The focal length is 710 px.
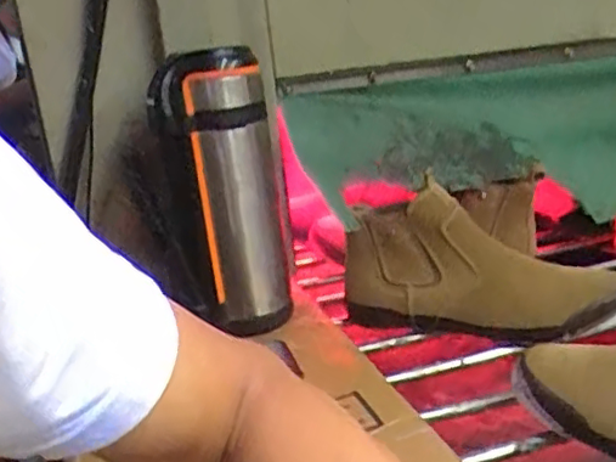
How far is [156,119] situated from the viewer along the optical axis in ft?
2.114

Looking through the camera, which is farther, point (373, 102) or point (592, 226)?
point (592, 226)

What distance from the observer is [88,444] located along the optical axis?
290mm

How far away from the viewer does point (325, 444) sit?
1.089 ft

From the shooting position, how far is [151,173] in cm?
67.3

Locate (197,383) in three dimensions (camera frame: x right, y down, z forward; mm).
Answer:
(-52, 72, 335)

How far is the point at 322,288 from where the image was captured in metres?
0.982

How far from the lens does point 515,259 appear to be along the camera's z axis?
0.706 m

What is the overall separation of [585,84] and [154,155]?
1.934ft

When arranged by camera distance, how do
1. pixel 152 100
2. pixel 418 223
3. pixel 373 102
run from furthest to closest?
pixel 373 102 > pixel 418 223 > pixel 152 100

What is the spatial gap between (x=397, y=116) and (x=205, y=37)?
0.255m

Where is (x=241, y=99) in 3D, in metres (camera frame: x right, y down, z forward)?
(-0.060, -0.120, 0.645)

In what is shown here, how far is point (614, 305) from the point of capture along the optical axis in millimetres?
665

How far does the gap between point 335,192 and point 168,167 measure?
0.181m

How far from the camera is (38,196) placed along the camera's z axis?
0.284 metres

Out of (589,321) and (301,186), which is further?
(301,186)

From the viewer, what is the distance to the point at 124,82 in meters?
0.666

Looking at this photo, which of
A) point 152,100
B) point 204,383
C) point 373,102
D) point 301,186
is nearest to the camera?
point 204,383

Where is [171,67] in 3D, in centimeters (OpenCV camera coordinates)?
(-11.5, -13.8, 60.3)

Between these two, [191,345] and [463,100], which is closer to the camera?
[191,345]

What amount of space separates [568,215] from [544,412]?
1.766 feet

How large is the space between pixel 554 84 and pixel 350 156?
33.5 cm

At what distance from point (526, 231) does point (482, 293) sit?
0.252m
